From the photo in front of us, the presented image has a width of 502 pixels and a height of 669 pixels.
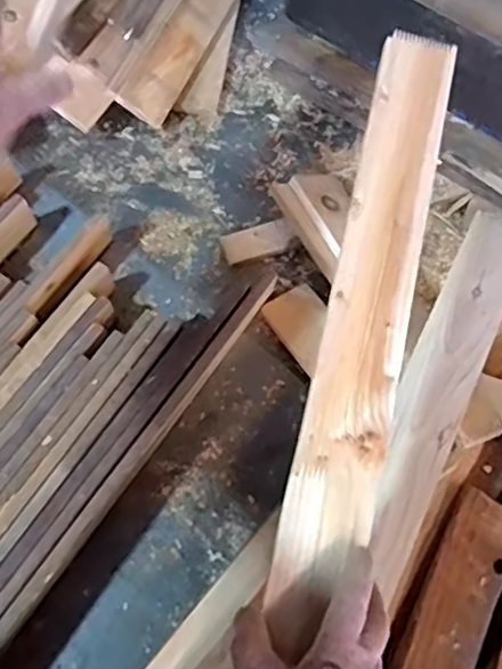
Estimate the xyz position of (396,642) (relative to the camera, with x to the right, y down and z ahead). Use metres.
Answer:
(0.126, 0.262, 0.598)

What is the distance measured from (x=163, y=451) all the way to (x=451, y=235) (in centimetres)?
44.5

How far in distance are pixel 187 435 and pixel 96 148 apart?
1.354 feet

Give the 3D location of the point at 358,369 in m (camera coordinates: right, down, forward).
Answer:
(0.087, 0.026, 0.531)

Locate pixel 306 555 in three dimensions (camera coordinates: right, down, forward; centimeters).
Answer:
(4.1, 15.9, 50.0)

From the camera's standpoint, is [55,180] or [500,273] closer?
[500,273]

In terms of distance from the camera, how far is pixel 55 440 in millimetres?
675

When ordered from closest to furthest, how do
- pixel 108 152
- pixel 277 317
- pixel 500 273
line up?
pixel 500 273, pixel 277 317, pixel 108 152

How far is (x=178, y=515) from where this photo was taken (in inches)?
28.20

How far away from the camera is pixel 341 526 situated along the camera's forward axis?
1.667 feet

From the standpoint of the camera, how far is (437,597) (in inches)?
23.84

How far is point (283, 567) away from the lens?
0.50 m

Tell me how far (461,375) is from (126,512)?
1.236 feet

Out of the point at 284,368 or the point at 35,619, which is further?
the point at 284,368

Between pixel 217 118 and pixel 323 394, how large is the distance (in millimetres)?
516

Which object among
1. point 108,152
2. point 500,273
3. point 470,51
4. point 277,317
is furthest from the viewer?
point 108,152

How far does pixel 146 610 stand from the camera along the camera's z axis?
68.8cm

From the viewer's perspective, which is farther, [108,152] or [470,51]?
[108,152]

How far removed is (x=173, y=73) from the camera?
2.866ft

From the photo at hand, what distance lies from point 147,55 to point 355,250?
1.649 ft

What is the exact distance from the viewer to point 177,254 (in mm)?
814

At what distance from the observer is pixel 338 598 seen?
0.48m

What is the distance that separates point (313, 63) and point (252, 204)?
0.25 meters
